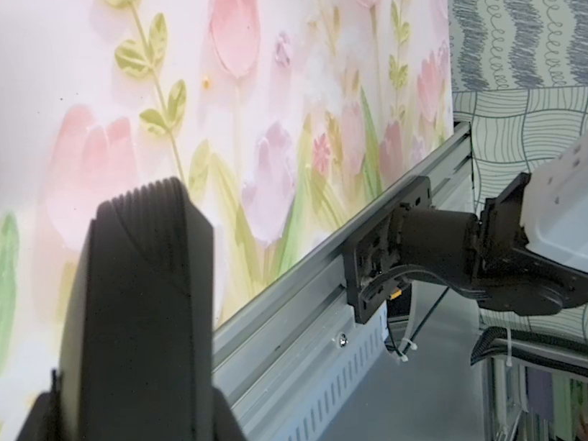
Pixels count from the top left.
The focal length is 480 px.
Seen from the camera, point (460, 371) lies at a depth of 78.7 cm.
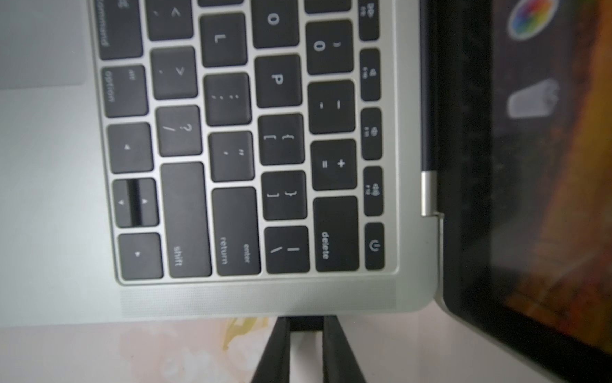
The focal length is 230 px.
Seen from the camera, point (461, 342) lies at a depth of 9.7 cm.
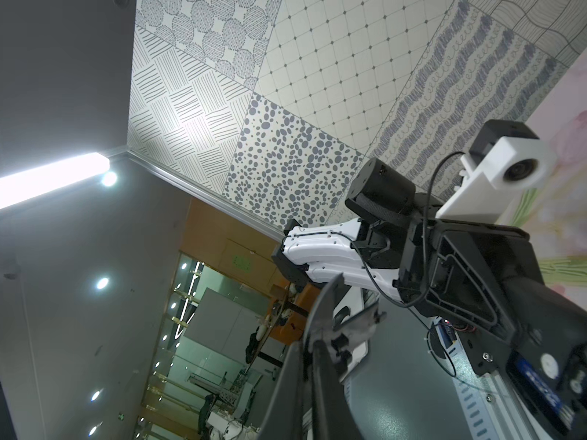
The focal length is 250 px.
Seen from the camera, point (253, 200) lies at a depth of 80.5 cm.
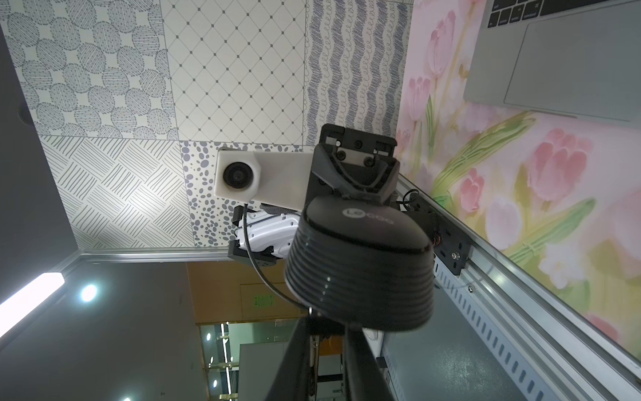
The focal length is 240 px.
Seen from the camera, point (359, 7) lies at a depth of 60.4 cm.
